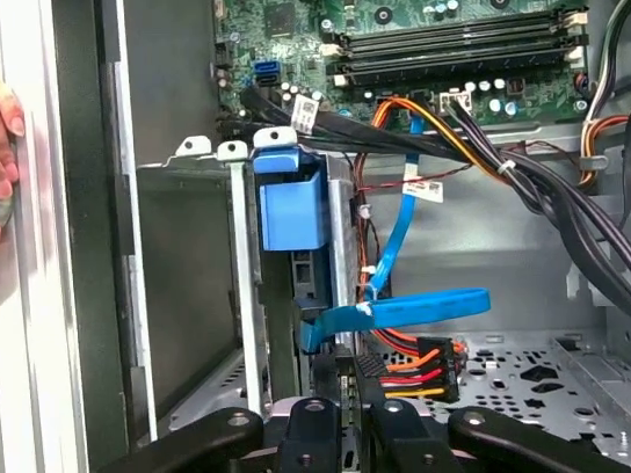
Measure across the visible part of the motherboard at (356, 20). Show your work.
Physical span ≈ 23.7 cm
Edges: (216, 20), (584, 20)
Span in pixels = 584 − 216 = 368 px
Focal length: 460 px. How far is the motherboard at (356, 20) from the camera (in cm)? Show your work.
Distance = focal length × physical span / span in pixels = 460 × 23.7 / 368 = 29.6 cm
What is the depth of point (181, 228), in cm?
26.2
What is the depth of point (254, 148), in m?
0.18
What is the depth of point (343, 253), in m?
0.19
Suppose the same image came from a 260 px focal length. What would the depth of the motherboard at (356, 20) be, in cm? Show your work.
Distance = focal length × physical span / span in pixels = 260 × 23.7 / 368 = 16.7 cm
